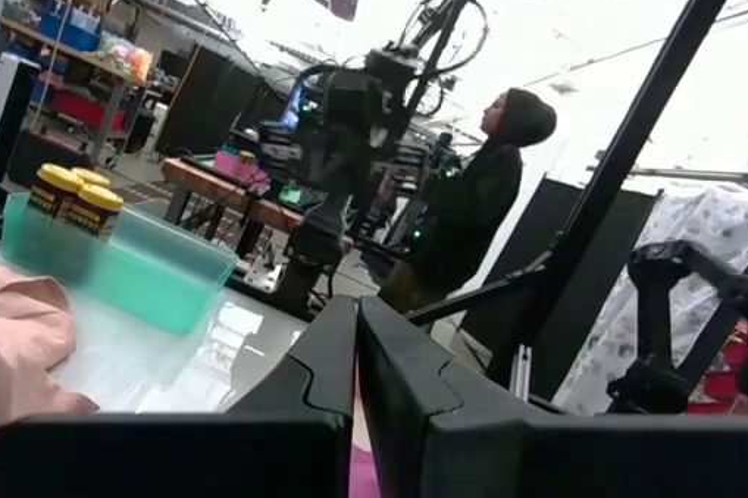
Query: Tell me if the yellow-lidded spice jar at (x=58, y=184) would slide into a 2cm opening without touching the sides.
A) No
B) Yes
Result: A
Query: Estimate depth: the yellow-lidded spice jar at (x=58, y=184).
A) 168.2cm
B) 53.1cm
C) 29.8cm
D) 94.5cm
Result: B
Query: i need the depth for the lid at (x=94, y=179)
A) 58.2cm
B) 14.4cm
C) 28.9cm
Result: A
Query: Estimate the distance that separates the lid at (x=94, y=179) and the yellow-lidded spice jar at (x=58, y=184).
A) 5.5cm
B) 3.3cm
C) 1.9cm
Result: A
